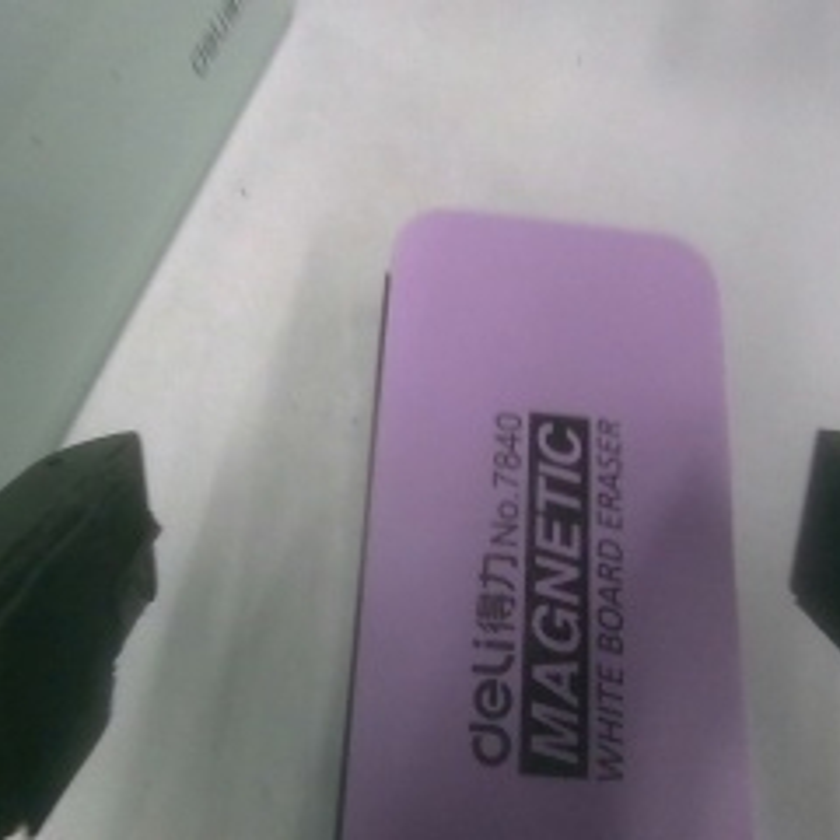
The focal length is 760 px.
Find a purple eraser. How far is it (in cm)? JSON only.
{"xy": [544, 726], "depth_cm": 9.4}
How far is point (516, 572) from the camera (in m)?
0.100
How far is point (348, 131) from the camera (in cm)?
15.2
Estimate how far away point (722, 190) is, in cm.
15.6
